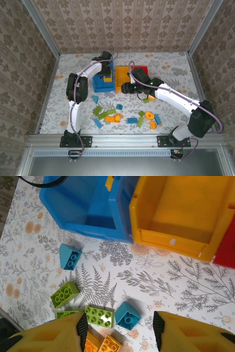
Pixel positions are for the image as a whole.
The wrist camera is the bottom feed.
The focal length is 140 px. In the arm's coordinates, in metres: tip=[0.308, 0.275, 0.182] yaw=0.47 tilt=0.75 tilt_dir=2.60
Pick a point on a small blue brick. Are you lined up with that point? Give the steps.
Small blue brick: pixel (127, 315)
Where the gripper would land, going straight down: (163, 299)
Error right in the image ≈ -0.057 m
Error up in the image ≈ -0.025 m
Image right, in the arm's axes = (cos(yaw), sin(yaw)) = (cos(0.47), sin(0.47)) = (0.892, 0.453)
Image up, in the arm's axes = (-sin(yaw), cos(yaw)) = (-0.453, 0.892)
Move = error right * image right + error up * image up = -0.057 * (0.892, 0.453) + (-0.025) * (-0.453, 0.892) = (-0.040, -0.048) m
New position = tip + move = (0.308, 0.275) + (-0.040, -0.048) = (0.268, 0.227) m
Length of the move = sqrt((-0.040)^2 + (-0.048)^2) = 0.062 m
Lined up (within 0.02 m)? 0.062 >= 0.02, so no
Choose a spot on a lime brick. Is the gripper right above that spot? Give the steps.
Lime brick: pixel (99, 317)
Where the gripper would land, going straight down: (163, 299)
Error right in the image ≈ -0.123 m
Error up in the image ≈ -0.035 m
Image right, in the arm's axes = (cos(yaw), sin(yaw)) = (cos(0.47), sin(0.47)) = (0.892, 0.453)
Image up, in the arm's axes = (-sin(yaw), cos(yaw)) = (-0.453, 0.892)
Move = error right * image right + error up * image up = -0.123 * (0.892, 0.453) + (-0.035) * (-0.453, 0.892) = (-0.094, -0.087) m
New position = tip + move = (0.308, 0.275) + (-0.094, -0.087) = (0.214, 0.188) m
Length of the move = sqrt((-0.094)^2 + (-0.087)^2) = 0.128 m
Lined up (within 0.02 m)? 0.128 >= 0.02, so no
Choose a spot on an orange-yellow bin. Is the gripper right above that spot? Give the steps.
Orange-yellow bin: pixel (169, 238)
Where the gripper would land, going straight down: (163, 299)
Error right in the image ≈ 0.022 m
Error up in the image ≈ 0.089 m
Image right, in the arm's axes = (cos(yaw), sin(yaw)) = (cos(0.47), sin(0.47)) = (0.892, 0.453)
Image up, in the arm's axes = (-sin(yaw), cos(yaw)) = (-0.453, 0.892)
Move = error right * image right + error up * image up = 0.022 * (0.892, 0.453) + 0.089 * (-0.453, 0.892) = (-0.021, 0.089) m
New position = tip + move = (0.308, 0.275) + (-0.021, 0.089) = (0.287, 0.364) m
Length of the move = sqrt((-0.021)^2 + 0.089^2) = 0.091 m
Lined up (within 0.02 m)? 0.091 >= 0.02, so no
